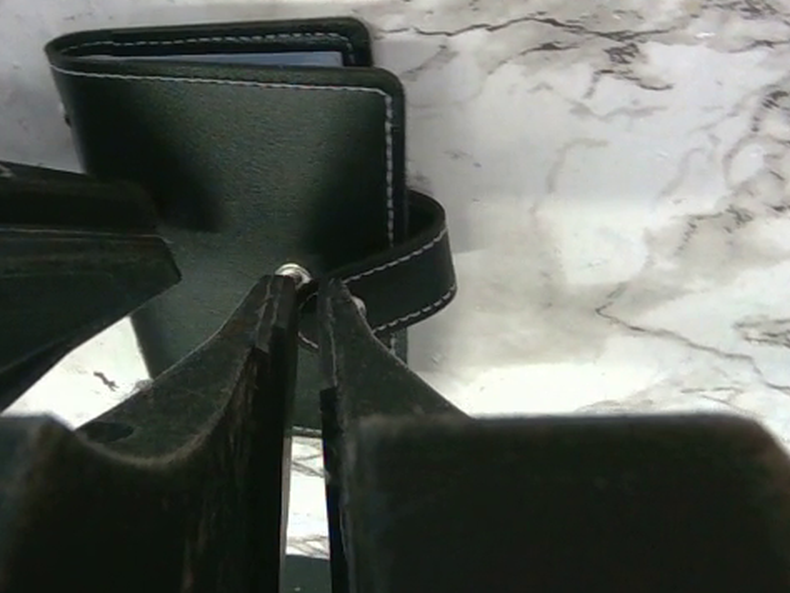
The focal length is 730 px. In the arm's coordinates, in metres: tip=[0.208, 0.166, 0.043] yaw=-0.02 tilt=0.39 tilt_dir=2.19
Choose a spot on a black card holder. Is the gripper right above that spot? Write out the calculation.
Black card holder: pixel (240, 115)
Spot straight below the gripper: (321, 257)
Gap right in the image ≈ -0.016 m
Gap up in the image ≈ 0.033 m
Image right, in the arm's axes = (cos(yaw), sin(yaw)) = (cos(-0.02), sin(-0.02)) = (1.000, -0.020)
Image up, in the arm's axes = (-sin(yaw), cos(yaw)) = (0.020, 1.000)
Move = gap right × image right + gap up × image up = -0.016 × (1.000, -0.020) + 0.033 × (0.020, 1.000) = (-0.015, 0.033) m
Target = tip + move = (0.208, 0.166) + (-0.015, 0.033) = (0.193, 0.199) m
Length of the move = √((-0.015)² + 0.033²) = 0.036 m
Lined up (within 0.02 m)? 0.036 ≥ 0.02, so no
